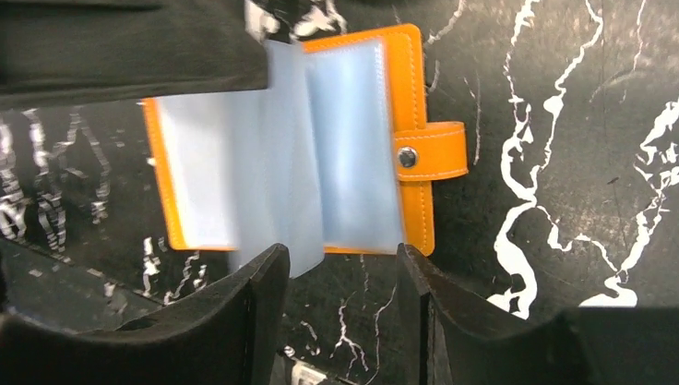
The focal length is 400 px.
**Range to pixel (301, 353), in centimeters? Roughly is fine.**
Somewhere near 24 centimeters.

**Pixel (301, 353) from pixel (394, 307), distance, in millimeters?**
roughly 71 millimeters

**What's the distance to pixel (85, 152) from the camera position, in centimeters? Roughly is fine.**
Looks like 27 centimeters.

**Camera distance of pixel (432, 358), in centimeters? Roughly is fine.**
The camera is 7 centimeters from pixel (432, 358).

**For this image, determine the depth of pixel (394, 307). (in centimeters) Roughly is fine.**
Its depth is about 21 centimeters.

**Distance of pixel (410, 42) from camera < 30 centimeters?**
yep

